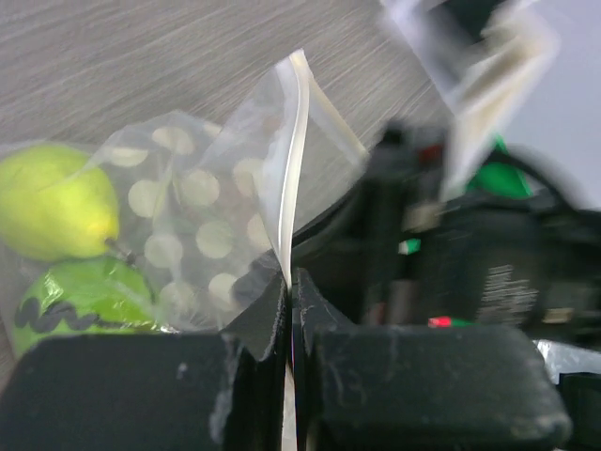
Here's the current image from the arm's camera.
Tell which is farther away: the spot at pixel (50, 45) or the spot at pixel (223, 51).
The spot at pixel (223, 51)

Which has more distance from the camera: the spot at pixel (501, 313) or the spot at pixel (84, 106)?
The spot at pixel (84, 106)

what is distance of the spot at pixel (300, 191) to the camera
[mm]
387 mm

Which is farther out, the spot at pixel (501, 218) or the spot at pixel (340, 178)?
The spot at pixel (340, 178)

